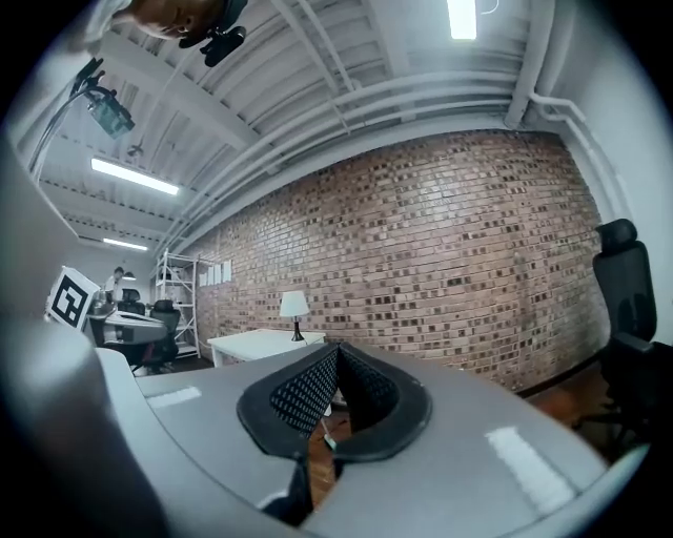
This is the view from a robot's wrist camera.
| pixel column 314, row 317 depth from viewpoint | 133 cm. |
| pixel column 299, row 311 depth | 105 cm. |
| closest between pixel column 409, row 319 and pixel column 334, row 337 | Pixel column 409, row 319. |
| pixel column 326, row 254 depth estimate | 137 cm. |
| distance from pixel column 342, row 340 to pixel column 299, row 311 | 45 cm. |
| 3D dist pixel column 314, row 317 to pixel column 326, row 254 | 56 cm. |
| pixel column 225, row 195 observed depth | 186 cm. |
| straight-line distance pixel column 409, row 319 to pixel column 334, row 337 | 61 cm. |
